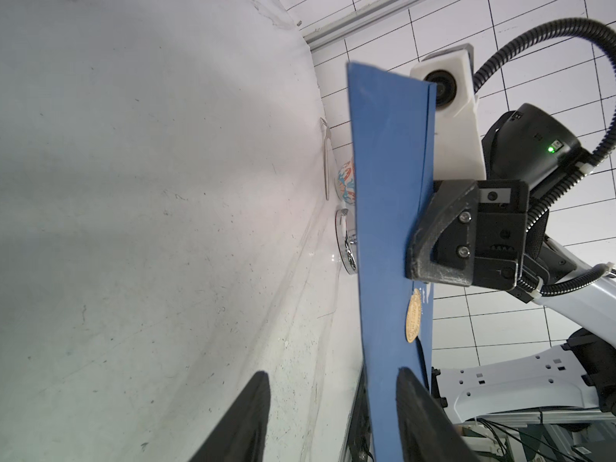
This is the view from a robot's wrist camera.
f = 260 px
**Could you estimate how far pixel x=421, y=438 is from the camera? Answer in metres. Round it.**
0.07 metres

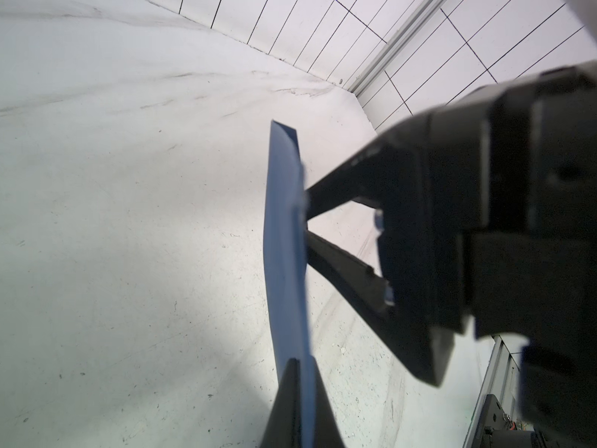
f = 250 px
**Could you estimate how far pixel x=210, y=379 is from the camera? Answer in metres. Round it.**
0.20 metres

